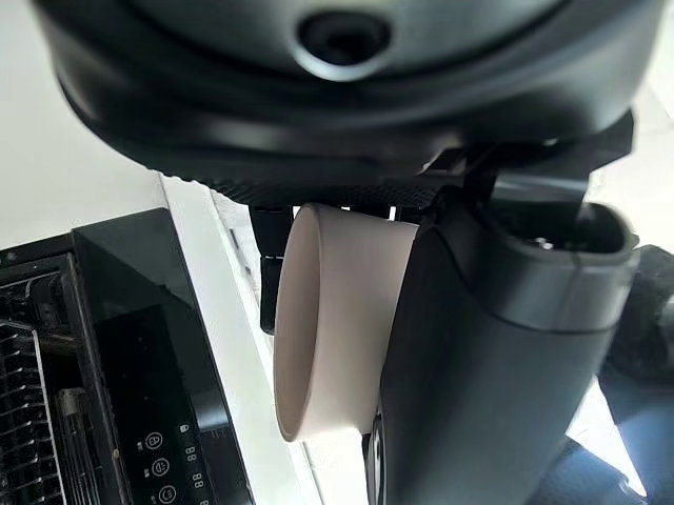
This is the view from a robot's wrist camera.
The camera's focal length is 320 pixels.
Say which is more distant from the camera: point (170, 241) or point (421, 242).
point (170, 241)
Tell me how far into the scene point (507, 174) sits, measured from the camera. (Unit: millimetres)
53
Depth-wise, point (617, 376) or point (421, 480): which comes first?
point (421, 480)
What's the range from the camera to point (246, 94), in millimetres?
44
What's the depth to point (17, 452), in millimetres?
297
